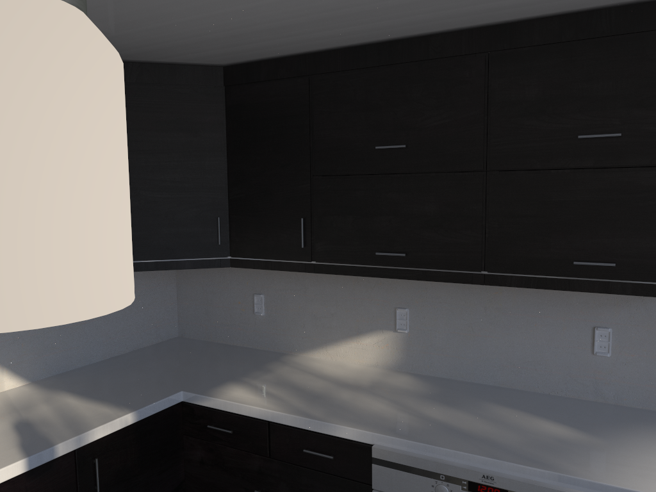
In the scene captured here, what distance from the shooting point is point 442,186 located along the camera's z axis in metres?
2.09

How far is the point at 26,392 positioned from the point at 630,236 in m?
2.40

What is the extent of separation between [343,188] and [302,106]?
15.3 inches

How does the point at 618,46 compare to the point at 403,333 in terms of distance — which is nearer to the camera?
the point at 618,46

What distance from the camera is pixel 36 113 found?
21cm

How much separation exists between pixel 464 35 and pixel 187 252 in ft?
4.82

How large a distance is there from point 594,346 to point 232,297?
1.78m

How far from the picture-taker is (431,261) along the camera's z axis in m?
2.14

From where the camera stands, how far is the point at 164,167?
2.51m

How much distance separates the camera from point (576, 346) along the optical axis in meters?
2.23

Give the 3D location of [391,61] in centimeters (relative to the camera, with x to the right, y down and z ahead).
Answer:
(24, -73, 214)

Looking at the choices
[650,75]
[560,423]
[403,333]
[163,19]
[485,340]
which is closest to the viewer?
[650,75]

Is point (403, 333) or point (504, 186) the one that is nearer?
point (504, 186)

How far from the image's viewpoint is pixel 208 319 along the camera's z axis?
3.17 meters

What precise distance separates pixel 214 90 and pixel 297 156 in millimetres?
517

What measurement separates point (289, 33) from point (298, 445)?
59.7 inches

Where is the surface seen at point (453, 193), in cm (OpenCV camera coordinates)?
(46, -22, 208)

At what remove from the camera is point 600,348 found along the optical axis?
2187mm

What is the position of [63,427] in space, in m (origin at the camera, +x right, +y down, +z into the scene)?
(-0.95, 0.62, 2.03)

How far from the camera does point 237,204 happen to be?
2572 mm

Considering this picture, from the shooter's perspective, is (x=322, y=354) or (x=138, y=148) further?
(x=322, y=354)

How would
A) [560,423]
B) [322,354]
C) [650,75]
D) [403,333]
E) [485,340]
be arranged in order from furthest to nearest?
1. [322,354]
2. [403,333]
3. [485,340]
4. [560,423]
5. [650,75]

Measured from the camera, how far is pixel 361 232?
2277 mm
